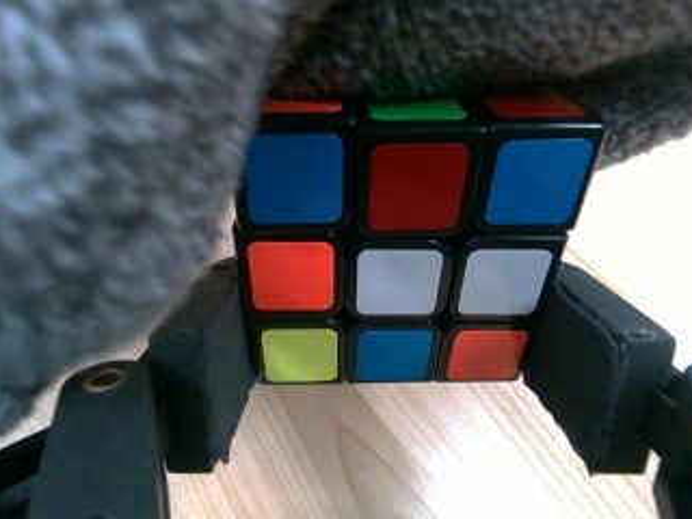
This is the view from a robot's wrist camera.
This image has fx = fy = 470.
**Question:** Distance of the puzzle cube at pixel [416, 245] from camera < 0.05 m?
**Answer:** no

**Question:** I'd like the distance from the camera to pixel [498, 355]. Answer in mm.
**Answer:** roughly 88 mm

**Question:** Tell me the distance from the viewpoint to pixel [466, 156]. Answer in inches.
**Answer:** roughly 2.6 in

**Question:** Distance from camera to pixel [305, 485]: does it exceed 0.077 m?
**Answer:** yes

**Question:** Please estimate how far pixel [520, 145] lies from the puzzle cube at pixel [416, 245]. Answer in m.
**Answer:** roughly 0.021 m

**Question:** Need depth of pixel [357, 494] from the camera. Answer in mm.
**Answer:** roughly 138 mm

